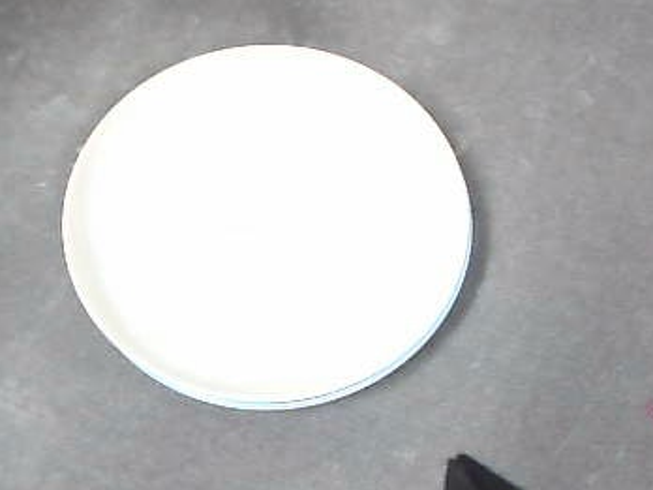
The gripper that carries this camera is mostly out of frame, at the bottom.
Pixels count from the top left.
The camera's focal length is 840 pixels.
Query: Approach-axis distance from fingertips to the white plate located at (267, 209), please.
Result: roughly 33.6 centimetres
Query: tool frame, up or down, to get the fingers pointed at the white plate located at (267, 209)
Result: down
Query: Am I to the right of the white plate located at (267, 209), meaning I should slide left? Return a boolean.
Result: false
